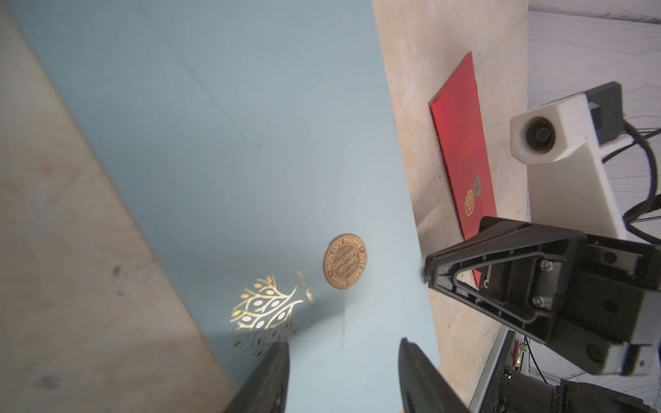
[request] How far in front of the tool tip does the red envelope sit along the gripper's axis, ignoring sideways offset?
[reply] 0.159m
[request] In the left-right direction, how far is the gold emblem at (469, 205) from the fingers?
[reply] 0.136m to the right
[request] Are the gripper fingertips closer than 0.021m to the gold seal at (345, 258)?
[reply] no
[request] What move in the plane at right angles to the fingers makes the tool tip face the red envelope head-on?
[reply] 0.102m to the right, then 0.080m up
